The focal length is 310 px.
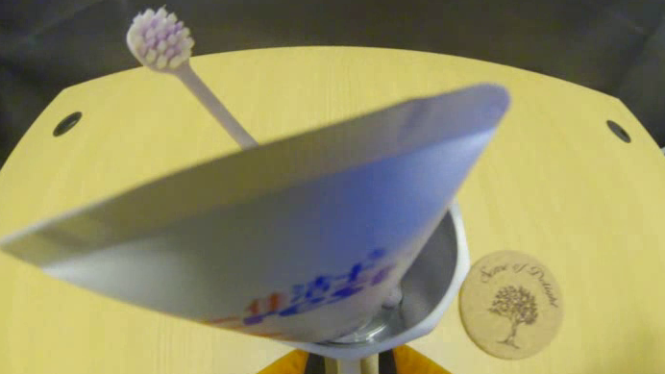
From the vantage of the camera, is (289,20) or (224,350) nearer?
(224,350)

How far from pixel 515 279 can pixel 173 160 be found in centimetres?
33.6

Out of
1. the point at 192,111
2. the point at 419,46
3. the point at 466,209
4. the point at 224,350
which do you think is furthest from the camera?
the point at 419,46

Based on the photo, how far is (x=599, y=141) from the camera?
32.8cm

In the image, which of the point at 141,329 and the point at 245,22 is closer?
the point at 141,329

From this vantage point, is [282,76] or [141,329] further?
[282,76]

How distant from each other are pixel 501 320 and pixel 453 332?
4.1 centimetres

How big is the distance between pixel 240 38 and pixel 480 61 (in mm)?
395

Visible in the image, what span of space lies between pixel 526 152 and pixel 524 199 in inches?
3.14

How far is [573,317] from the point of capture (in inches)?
7.07

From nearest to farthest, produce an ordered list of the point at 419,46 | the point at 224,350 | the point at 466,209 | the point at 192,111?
1. the point at 224,350
2. the point at 466,209
3. the point at 192,111
4. the point at 419,46

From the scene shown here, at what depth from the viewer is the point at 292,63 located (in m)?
0.40

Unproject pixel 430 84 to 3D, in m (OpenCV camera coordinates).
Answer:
(0.125, -0.157, 0.371)

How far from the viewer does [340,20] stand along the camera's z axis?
16.17 inches

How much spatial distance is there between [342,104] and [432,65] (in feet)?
0.61

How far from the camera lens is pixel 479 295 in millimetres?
198

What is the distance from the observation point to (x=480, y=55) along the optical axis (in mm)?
445

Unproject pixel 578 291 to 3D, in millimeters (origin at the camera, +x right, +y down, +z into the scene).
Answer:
(220, 99, 194)

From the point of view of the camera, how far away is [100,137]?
309 mm

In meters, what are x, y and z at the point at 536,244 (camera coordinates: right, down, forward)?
(0.181, 0.053, 0.225)

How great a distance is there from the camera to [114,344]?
6.48 inches

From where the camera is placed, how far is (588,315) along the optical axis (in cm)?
17.9
